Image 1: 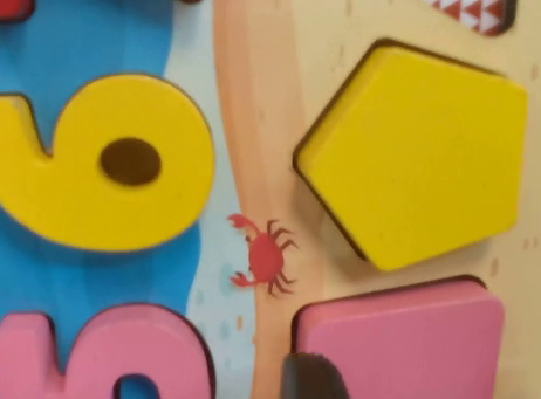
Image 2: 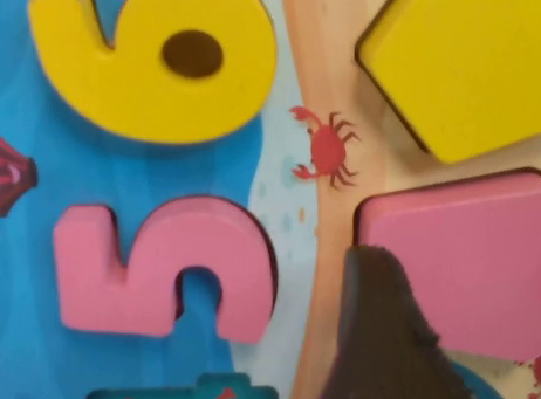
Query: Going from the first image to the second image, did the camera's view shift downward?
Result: yes
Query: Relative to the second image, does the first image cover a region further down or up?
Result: up
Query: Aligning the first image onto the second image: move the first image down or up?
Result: up
